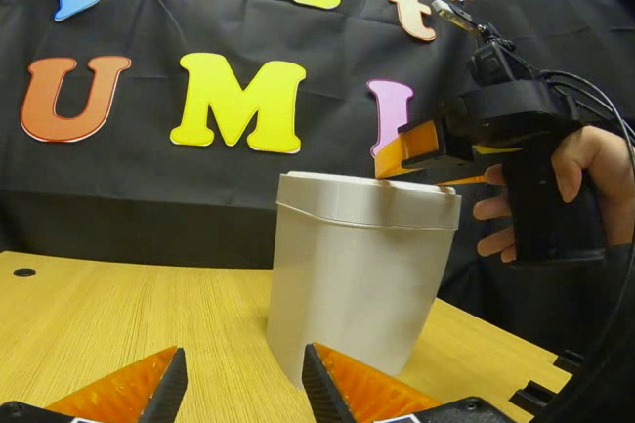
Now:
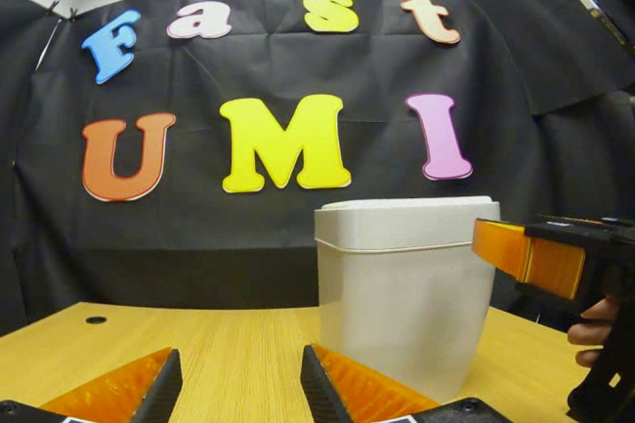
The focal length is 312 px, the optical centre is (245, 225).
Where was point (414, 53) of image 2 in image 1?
[387, 41]
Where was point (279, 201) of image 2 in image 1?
[226, 159]
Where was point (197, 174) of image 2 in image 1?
[145, 122]
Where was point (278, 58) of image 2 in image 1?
[251, 20]
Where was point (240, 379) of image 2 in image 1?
[186, 341]
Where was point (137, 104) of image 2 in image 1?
[93, 44]
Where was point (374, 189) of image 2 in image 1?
[320, 160]
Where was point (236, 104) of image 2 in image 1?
[199, 57]
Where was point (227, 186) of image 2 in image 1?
[174, 137]
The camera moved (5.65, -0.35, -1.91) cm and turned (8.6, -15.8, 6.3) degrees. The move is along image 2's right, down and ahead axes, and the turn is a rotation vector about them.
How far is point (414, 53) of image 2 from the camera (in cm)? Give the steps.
Match in image 1: (387, 41)
Lens distortion: too large to triangulate
Estimated depth ~ 73.9 cm
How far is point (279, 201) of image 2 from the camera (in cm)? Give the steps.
Match in image 1: (226, 159)
Lens distortion: too large to triangulate
Estimated depth ~ 74.6 cm
